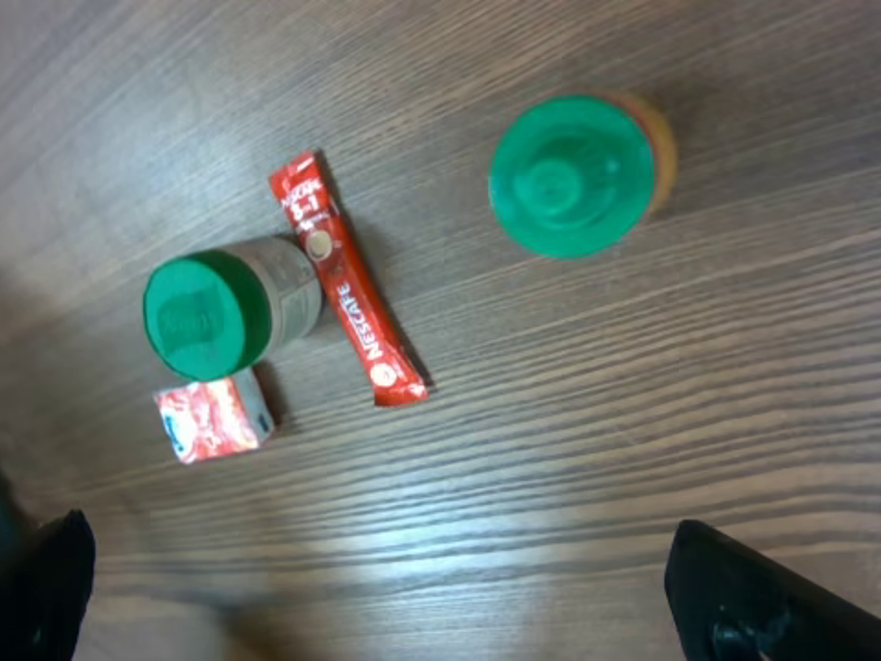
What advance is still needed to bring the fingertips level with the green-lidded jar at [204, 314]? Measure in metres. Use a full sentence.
The remaining forward travel before the fingers are even with the green-lidded jar at [204, 314] is 0.199 m.
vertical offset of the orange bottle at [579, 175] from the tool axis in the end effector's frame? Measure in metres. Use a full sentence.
The up/down move of the end effector in its own frame that lines it up with the orange bottle at [579, 175] is 0.046 m up.
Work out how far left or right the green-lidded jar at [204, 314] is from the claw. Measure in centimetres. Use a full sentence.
I need to move sideways to line up with the green-lidded jar at [204, 314], and the move is 8.8 cm to the left.
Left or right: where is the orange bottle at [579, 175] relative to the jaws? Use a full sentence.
Relative to my fingers, the orange bottle at [579, 175] is on my right.
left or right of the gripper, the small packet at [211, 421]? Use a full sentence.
With the gripper as reference, the small packet at [211, 421] sits to the left.
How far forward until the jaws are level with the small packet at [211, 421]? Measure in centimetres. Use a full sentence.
For the fingertips to be even with the small packet at [211, 421], the arm must advance 25.6 cm.
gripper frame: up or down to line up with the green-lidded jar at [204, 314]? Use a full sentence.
To aim directly at the green-lidded jar at [204, 314], the end effector must shift, in its own frame, down.
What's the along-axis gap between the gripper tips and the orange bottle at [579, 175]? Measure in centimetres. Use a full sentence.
To be level with the orange bottle at [579, 175], the gripper must still advance 7.1 cm.
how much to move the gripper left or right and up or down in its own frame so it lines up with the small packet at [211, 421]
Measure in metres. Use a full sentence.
To line the gripper up with the small packet at [211, 421] in its own frame, it should move 0.111 m to the left and 0.145 m down.
